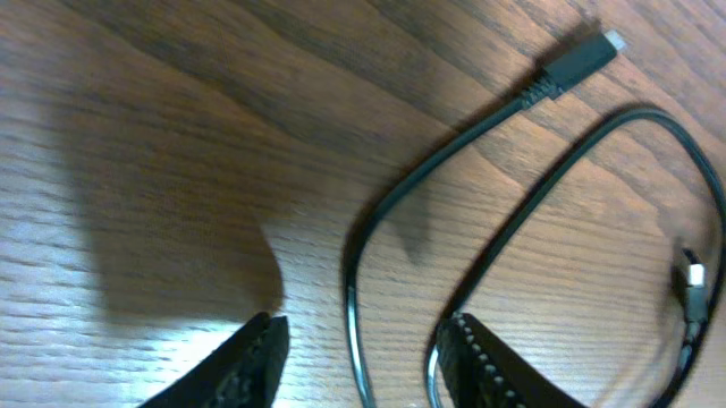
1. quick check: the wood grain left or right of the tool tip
left
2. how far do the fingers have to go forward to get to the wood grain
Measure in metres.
about 0.012 m
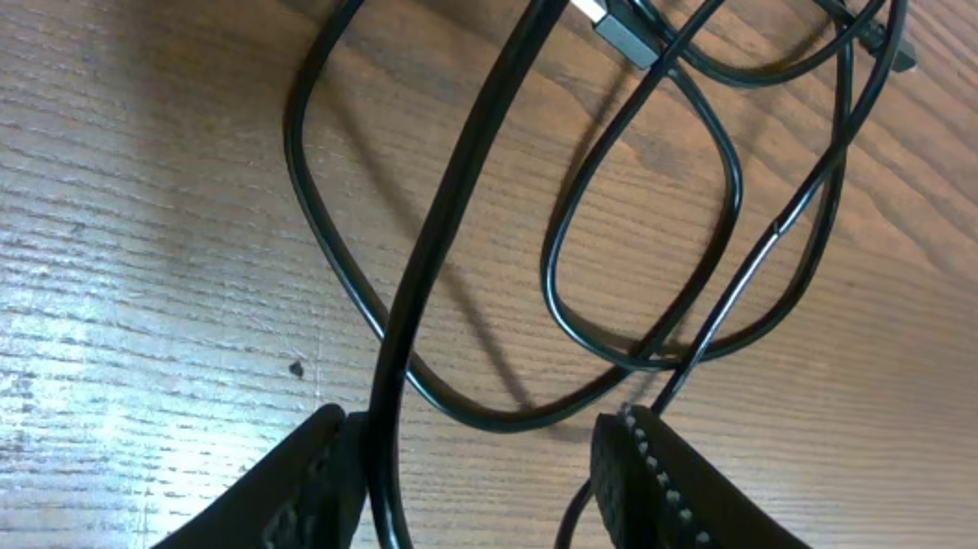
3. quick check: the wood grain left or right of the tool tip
left
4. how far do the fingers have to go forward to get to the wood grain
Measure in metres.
about 0.046 m
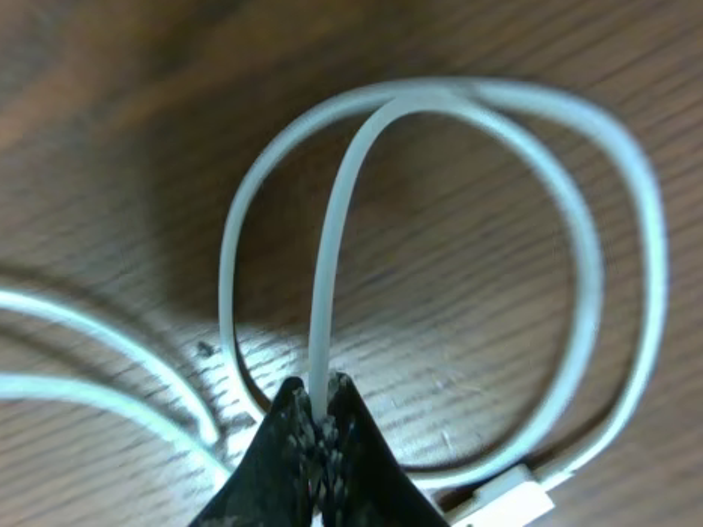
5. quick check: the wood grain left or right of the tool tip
left
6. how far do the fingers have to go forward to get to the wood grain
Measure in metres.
about 0.030 m
